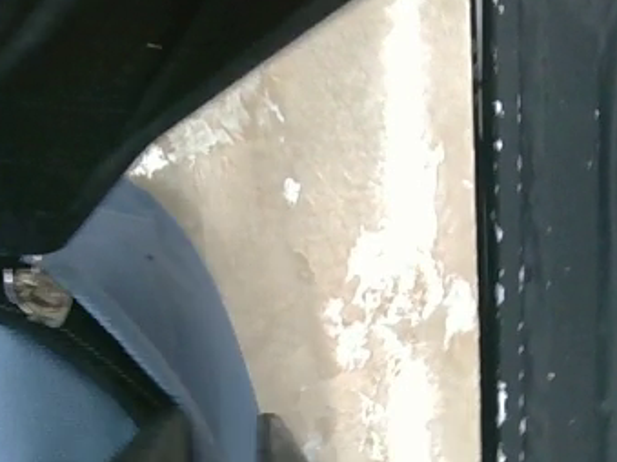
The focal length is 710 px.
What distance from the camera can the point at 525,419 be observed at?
0.936 feet

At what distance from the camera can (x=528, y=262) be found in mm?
283

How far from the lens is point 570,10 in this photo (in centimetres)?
27.9

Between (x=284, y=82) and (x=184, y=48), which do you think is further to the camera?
(x=284, y=82)

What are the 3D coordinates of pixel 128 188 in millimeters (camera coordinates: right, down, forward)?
(-69, -16, 271)

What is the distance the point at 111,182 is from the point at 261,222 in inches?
7.26

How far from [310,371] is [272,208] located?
67 mm

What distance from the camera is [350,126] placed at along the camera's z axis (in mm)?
279

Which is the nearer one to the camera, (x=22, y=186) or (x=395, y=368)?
(x=22, y=186)

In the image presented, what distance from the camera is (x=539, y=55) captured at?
28.0cm

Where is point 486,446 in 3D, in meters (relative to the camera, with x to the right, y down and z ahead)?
(0.072, 0.088, 0.285)

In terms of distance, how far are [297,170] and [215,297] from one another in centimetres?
5.8

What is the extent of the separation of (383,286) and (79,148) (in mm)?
207

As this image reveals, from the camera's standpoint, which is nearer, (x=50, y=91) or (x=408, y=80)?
(x=50, y=91)

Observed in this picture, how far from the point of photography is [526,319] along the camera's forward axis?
0.284 metres

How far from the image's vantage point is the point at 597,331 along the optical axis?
0.284 metres

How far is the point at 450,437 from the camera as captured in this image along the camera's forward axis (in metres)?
0.286

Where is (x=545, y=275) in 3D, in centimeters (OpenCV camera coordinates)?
(9.2, 1.8, 28.3)

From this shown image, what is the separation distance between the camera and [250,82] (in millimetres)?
276

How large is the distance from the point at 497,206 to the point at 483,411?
0.083 m

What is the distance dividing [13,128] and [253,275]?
203 millimetres
